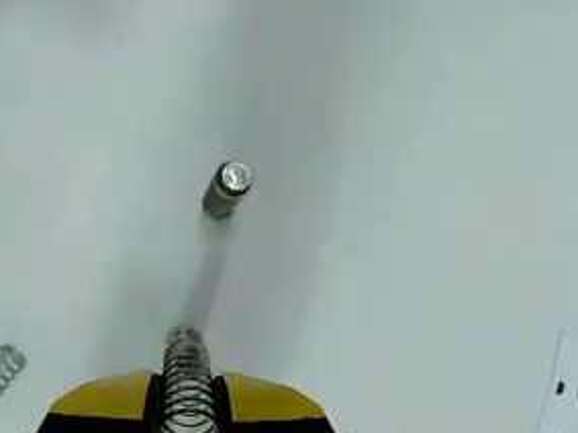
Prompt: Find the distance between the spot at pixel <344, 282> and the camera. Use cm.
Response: 23.3

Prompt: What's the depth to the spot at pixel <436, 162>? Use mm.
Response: 265

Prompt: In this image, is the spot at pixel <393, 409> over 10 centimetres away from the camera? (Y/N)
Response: Y

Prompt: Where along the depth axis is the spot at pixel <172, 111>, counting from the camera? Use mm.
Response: 223

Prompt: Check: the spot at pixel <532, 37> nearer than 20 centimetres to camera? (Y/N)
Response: N

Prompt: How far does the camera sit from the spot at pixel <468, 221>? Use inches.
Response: 10.4

